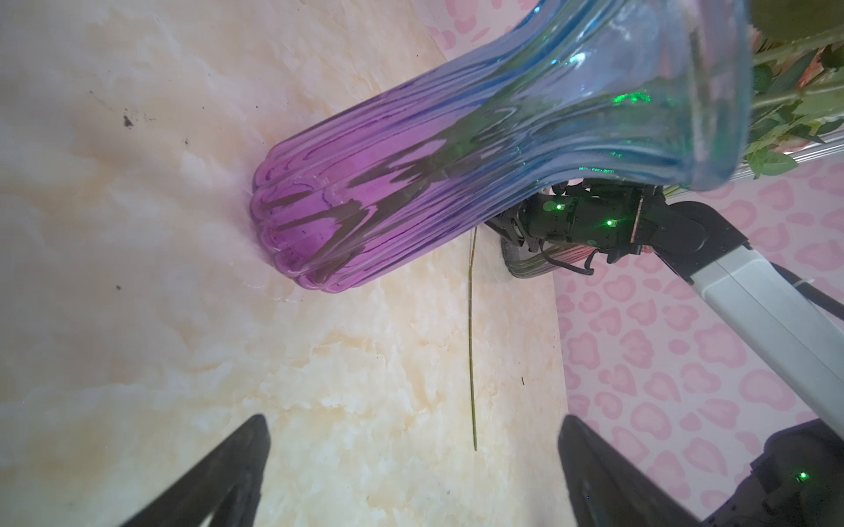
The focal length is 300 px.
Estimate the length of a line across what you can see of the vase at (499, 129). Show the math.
True size ≈ 21.0 cm
Edge pixels: (252, 198), (749, 60)
Size in the image = sqrt((749 - 252)^2 + (198 - 60)^2) = 516 px
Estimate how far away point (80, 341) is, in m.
0.127
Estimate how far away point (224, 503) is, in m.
0.075
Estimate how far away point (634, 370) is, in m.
0.718
